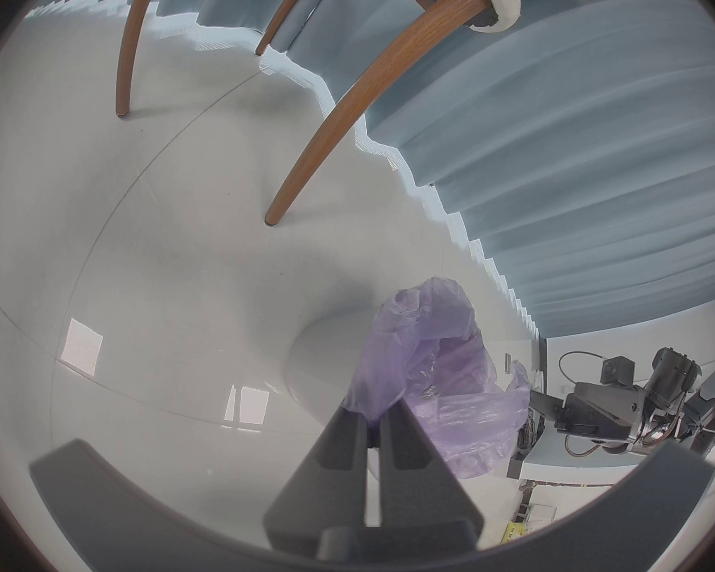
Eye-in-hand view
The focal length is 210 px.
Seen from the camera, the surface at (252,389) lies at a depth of 303 mm.
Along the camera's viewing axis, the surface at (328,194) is 463 mm out.
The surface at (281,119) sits 410 mm from the camera.
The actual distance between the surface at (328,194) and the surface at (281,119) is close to 223 mm.
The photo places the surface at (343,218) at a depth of 478 mm.
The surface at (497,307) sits 1059 mm from the camera.
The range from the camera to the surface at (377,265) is 522 mm.
